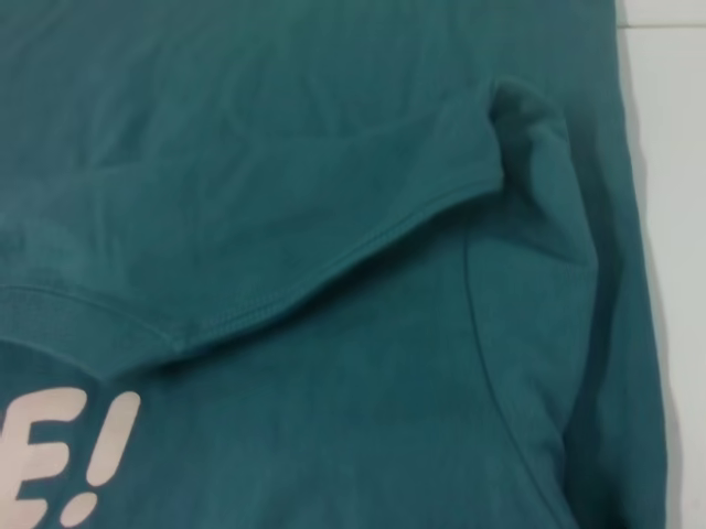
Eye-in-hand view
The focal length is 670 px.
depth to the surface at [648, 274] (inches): 9
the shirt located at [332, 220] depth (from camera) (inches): 11
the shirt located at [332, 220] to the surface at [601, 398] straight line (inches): 5
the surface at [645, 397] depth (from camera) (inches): 8
